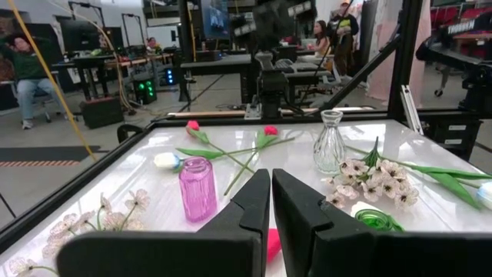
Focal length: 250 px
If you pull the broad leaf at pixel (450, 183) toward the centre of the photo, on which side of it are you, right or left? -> left
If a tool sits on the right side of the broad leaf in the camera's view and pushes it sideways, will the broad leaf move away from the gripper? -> no
